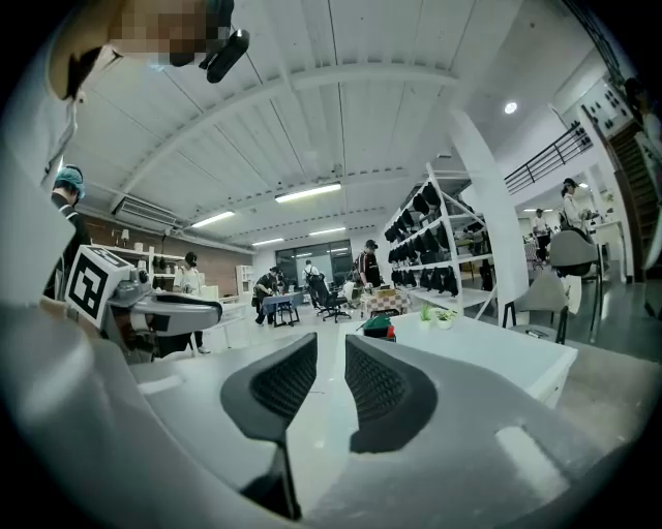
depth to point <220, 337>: 103 in
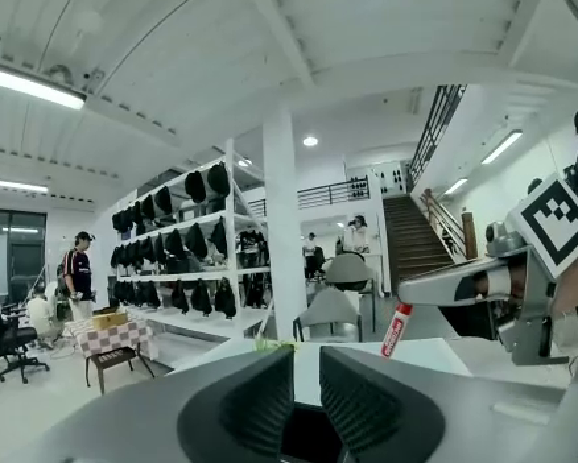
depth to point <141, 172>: 114 in
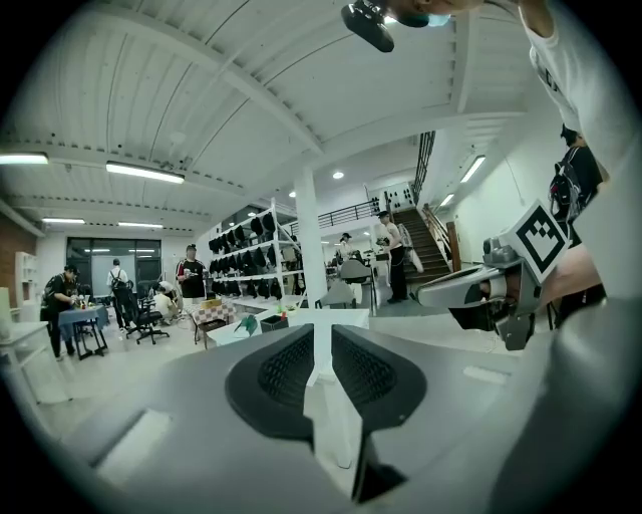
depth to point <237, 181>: 99 in
